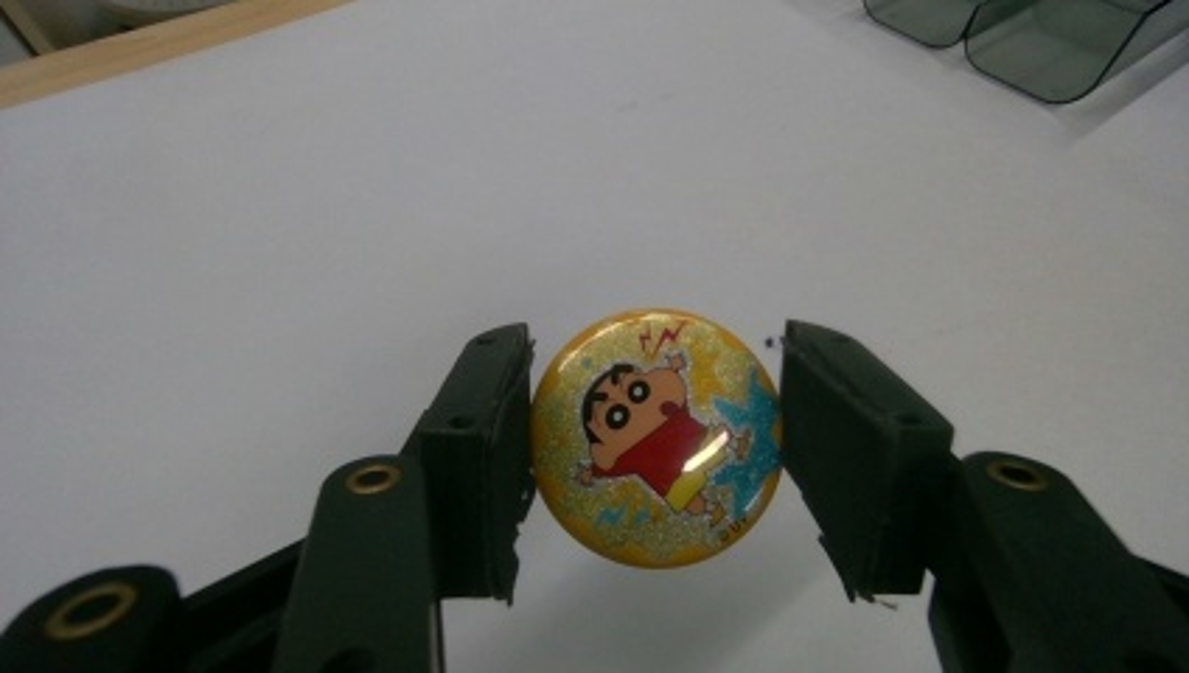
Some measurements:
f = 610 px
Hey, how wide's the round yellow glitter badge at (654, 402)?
36 mm
